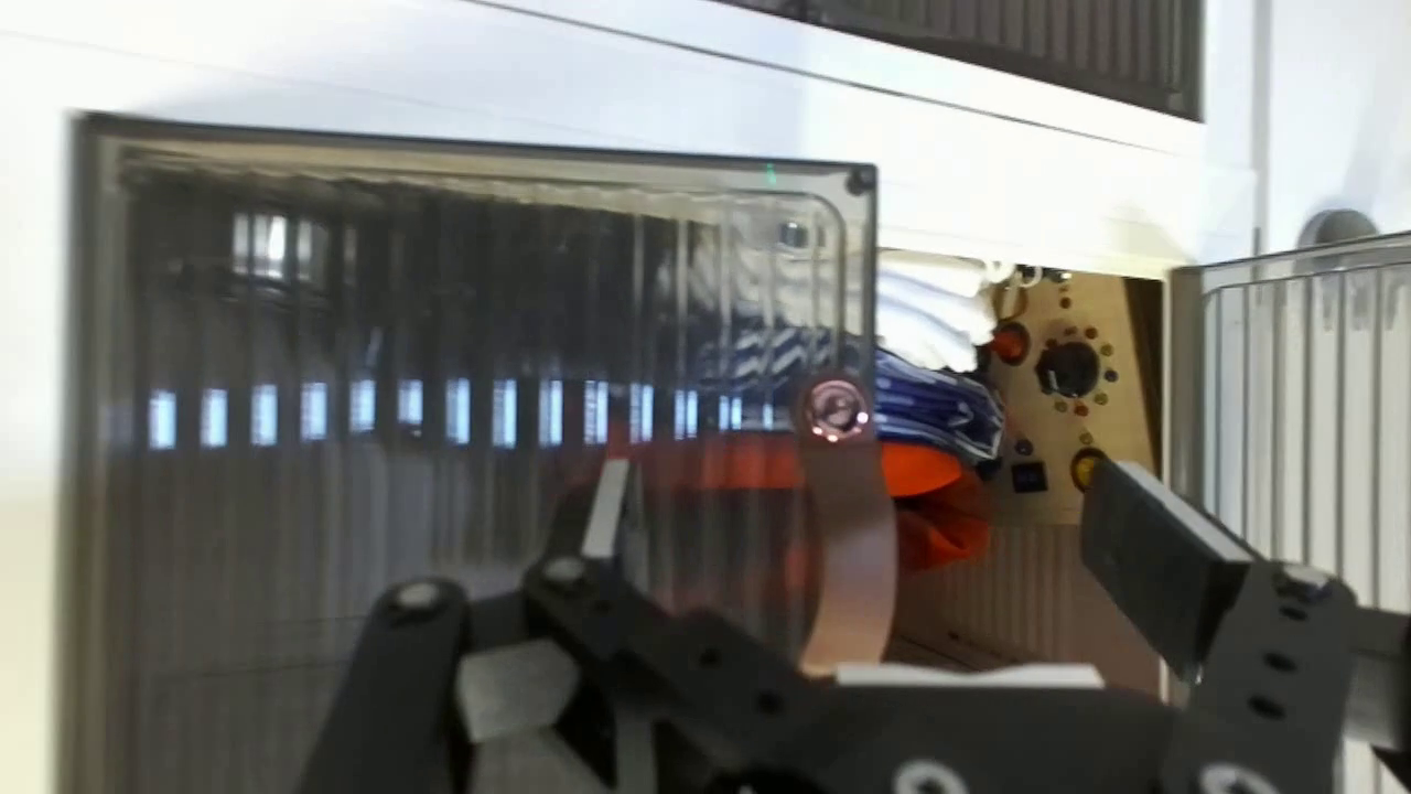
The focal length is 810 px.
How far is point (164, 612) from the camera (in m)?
0.19
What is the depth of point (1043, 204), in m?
0.32
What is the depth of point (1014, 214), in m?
0.31
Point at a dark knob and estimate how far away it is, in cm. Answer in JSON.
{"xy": [1065, 367], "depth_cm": 40.7}
